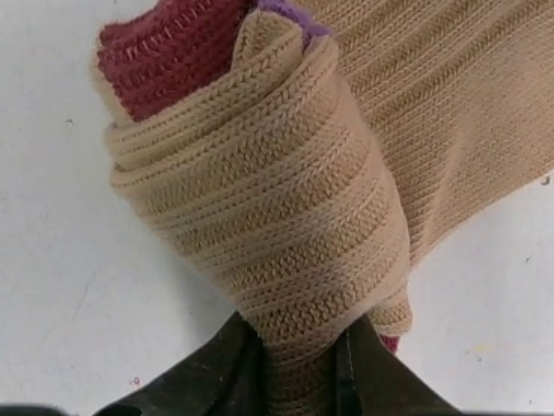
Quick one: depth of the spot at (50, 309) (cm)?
14.9cm

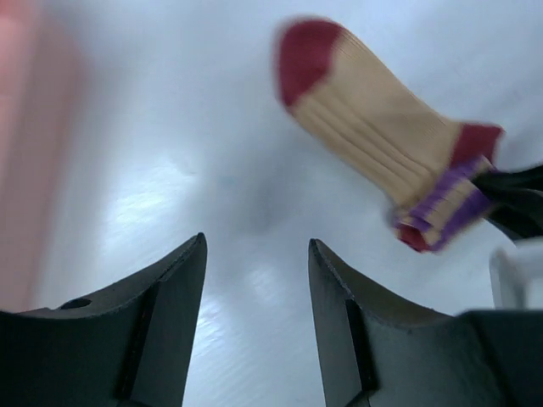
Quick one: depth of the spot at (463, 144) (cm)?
24.4cm

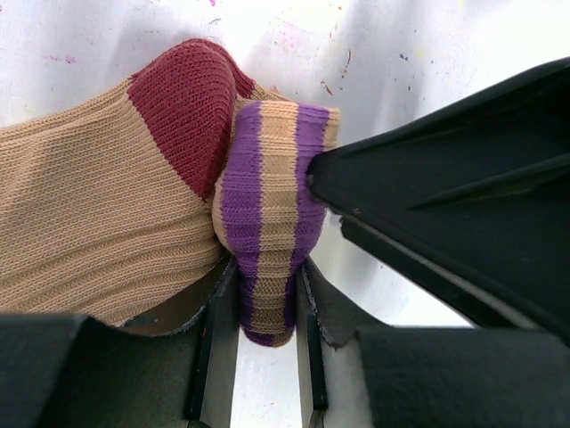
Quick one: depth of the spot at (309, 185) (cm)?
11.4cm

